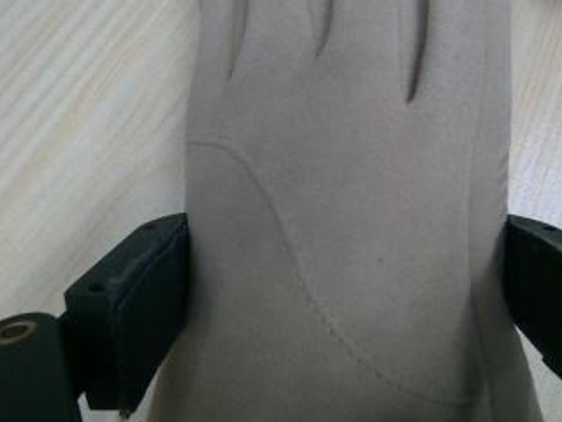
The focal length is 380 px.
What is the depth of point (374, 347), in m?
0.080
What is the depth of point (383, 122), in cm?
9.7
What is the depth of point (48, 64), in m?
0.126
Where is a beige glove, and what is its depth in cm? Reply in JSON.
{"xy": [348, 327], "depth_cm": 8.1}
